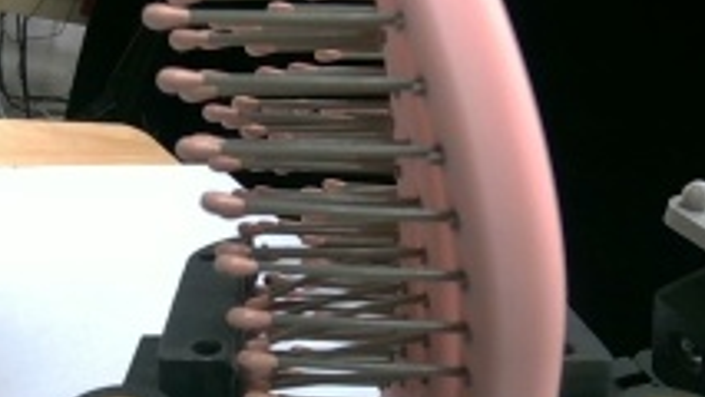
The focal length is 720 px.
### How much more remote from the camera is the spot at pixel 676,47 than the spot at pixel 517,114? Use inches.
around 34.1 in

### How far is the spot at pixel 690,289 away from the spot at pixel 150,302? Use inches.
around 12.4 in

### What's the range from the camera to the spot at pixel 140,263? Use inches.
around 17.2 in

